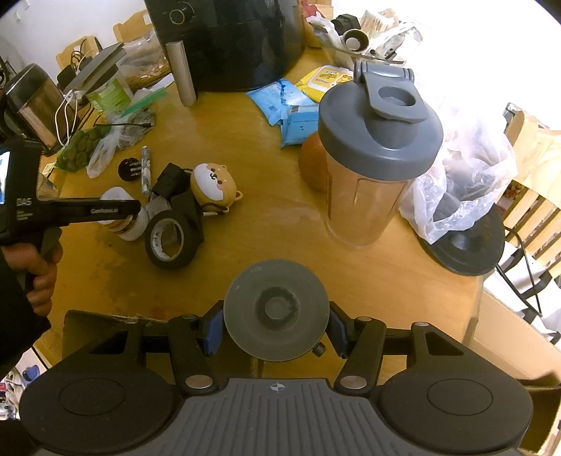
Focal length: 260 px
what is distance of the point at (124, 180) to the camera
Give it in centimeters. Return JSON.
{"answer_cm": 37.5}
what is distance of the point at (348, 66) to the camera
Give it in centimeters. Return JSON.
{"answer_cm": 35.5}
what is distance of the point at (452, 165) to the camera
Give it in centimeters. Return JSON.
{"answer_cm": 26.6}
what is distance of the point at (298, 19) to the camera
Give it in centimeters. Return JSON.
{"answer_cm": 38.2}
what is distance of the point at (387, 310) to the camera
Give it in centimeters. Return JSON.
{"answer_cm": 26.7}
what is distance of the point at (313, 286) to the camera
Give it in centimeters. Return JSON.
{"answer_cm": 13.0}
